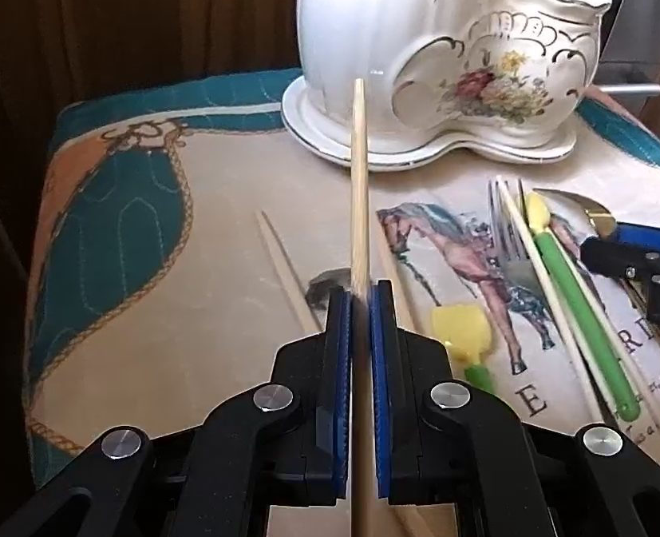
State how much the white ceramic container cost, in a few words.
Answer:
Can't tell from the photo
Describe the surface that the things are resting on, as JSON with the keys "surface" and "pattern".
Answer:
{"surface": "table covered with a printed cloth", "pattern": "beige with a horse picture, lettering and teal areas edged with rope"}
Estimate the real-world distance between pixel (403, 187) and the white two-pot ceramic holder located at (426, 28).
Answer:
approx. 9.5 cm
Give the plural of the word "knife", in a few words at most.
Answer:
Knives
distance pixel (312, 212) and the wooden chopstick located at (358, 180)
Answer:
approx. 8.6 cm
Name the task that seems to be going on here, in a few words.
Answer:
Picking up a wooden stick
